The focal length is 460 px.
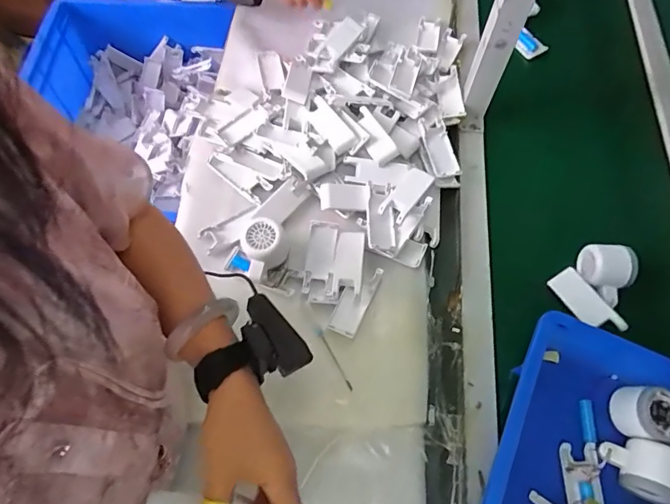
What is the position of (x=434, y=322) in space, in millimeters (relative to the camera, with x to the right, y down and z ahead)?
(130, 91, 601)

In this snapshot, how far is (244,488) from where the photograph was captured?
0.349 metres

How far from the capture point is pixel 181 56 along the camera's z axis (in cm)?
99.9

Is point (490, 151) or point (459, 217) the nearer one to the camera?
point (459, 217)

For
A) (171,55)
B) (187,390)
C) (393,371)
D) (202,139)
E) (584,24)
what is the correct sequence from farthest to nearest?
(171,55)
(584,24)
(202,139)
(393,371)
(187,390)

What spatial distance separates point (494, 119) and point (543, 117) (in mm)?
78

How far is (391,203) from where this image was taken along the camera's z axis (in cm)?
64.1

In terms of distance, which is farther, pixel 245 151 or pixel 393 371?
pixel 245 151

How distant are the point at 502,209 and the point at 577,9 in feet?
1.409

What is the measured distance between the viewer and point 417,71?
744mm

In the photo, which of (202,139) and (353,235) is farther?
(202,139)

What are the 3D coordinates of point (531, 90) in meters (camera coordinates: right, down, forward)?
(0.328, -0.269, 0.770)

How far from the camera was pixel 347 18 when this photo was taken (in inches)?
31.31

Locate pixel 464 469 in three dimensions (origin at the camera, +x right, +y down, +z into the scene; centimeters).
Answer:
(15.0, 25.3, 53.6)

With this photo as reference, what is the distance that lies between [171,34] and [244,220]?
577 mm

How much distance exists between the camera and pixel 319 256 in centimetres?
62.5

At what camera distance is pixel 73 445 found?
27.6 cm

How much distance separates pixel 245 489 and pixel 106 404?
0.125 m

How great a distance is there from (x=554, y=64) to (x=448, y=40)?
189mm

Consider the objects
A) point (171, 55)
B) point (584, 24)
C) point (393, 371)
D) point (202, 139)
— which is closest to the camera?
point (393, 371)

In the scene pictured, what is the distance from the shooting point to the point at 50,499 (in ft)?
0.860

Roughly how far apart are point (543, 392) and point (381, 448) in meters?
0.213

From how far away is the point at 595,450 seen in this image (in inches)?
20.78
